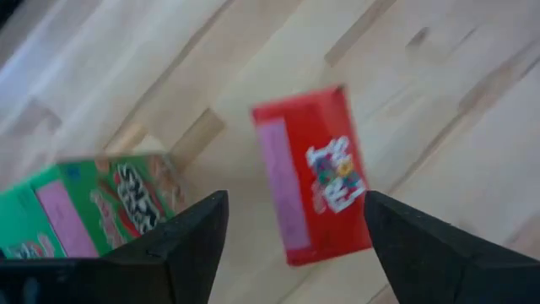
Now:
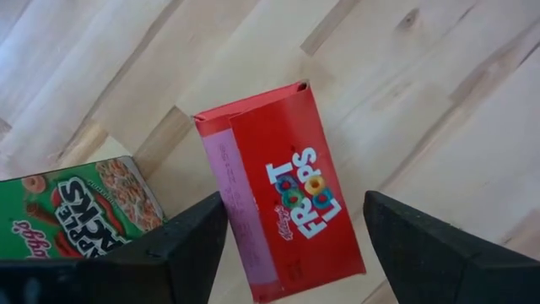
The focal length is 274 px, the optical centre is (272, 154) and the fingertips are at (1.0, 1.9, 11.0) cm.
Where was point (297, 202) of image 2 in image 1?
[330, 180]
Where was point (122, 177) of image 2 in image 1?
[162, 169]
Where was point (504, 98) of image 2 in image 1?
[508, 107]
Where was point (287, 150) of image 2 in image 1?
[324, 139]
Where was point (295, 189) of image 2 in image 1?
[330, 170]
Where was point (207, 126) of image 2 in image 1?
[263, 116]
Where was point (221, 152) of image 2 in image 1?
[271, 138]
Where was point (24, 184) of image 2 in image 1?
[96, 164]
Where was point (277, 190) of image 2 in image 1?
[315, 170]
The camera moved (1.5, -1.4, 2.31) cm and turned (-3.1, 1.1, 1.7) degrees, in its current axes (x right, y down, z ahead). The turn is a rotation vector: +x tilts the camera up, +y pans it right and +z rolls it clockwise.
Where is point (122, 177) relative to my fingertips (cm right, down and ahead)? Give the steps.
Match in image 1: (162, 169)
Lens distortion: small
With the camera's turn undone = (162, 169) rotated by (3.1, -1.1, -1.7) degrees = (156, 158)
Shift in x = 156 - 122 = 34 px
Pixels from centre = 156 - 272 = -116 px
Depth = (focal length * move right - pixels from centre * move ahead) / shift = (274 * 1.5 - (-116) * 2.31) / 34 = (411 - (-267.96)) / 34 = 678.96 / 34 = 20.0 cm
Right of the camera = (x - centre x) * depth / focal length = (122 - 272) * 20.0 / 274 = -10.9 cm
Down from the camera = (y - centre y) * depth / focal length = (177 - 154) * 20.0 / 274 = 1.7 cm
From the fingertips = (right, down, depth) - fingertips = (-10.9, 1.7, 20.0) - (1.0, 1.9, 11.0) = (-11.9, -0.2, 9.0) cm
Between the fingers? no
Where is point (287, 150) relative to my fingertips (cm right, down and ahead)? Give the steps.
Match in image 1: (324, 139)
Lens distortion: small
With the camera's turn undone = (324, 139) rotated by (3.1, -1.1, -1.7) degrees = (318, 123)
Shift in x = 318 - 287 = 31 px
Pixels from centre = 318 - 272 = 46 px
Depth = (focal length * move right - pixels from centre * move ahead) / shift = (274 * 1.5 - 46 * 2.31) / 31 = (411 - 106.26) / 31 = 304.74 / 31 = 9.8 cm
Right of the camera = (x - centre x) * depth / focal length = (287 - 272) * 9.8 / 274 = 0.5 cm
Down from the camera = (y - centre y) * depth / focal length = (150 - 154) * 9.8 / 274 = -0.1 cm
From the fingertips = (right, down, depth) - fingertips = (0.5, -0.1, 9.8) - (1.0, 1.9, 11.0) = (-0.5, -2.0, -1.2) cm
Between the fingers? no
